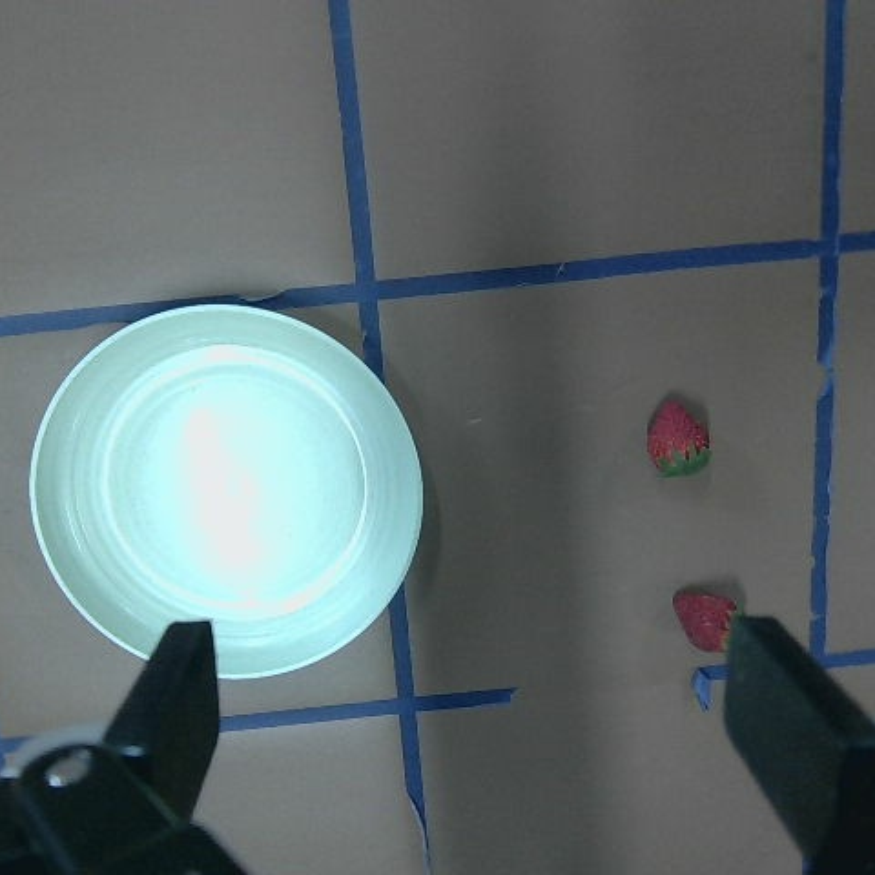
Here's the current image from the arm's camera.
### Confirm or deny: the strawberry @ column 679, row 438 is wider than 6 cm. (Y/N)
N.

